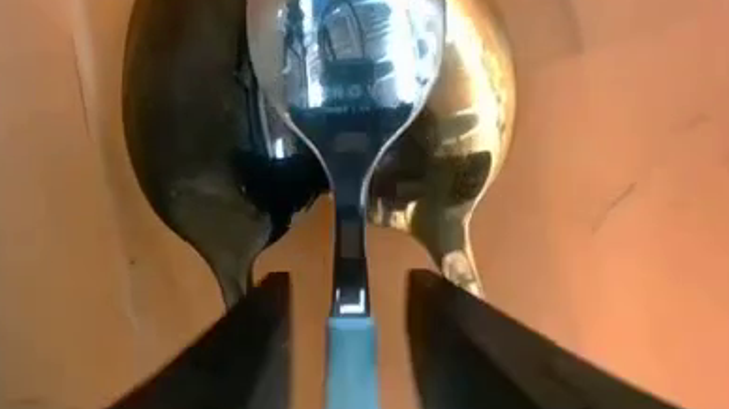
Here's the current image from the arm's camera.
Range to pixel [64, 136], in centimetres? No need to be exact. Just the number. 12
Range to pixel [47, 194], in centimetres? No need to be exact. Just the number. 12
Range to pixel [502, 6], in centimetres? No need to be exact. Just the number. 11
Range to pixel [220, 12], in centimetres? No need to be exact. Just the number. 9
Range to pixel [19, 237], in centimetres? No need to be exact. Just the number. 12
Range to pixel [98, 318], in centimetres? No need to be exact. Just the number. 12
